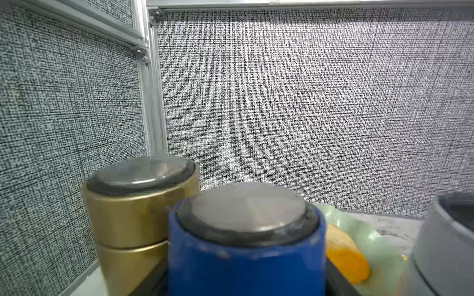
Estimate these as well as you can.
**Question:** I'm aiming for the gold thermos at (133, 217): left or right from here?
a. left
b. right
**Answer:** a. left

